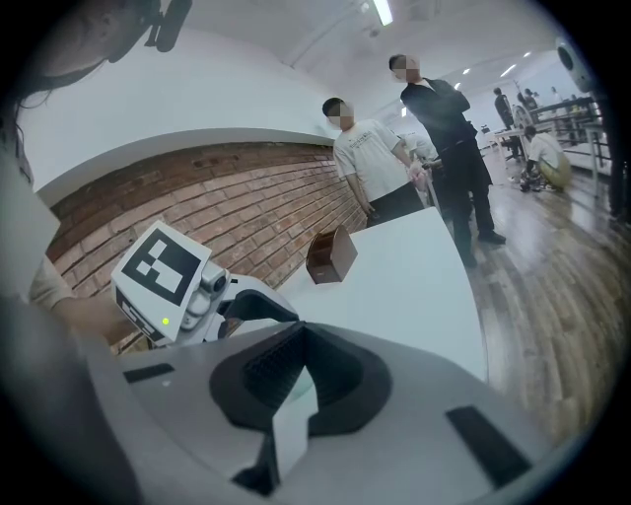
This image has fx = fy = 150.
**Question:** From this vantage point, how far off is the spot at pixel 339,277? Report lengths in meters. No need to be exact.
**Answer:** 0.40 meters

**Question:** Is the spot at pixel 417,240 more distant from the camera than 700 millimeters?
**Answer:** nope

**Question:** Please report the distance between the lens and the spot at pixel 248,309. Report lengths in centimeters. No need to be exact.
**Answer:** 19 centimeters

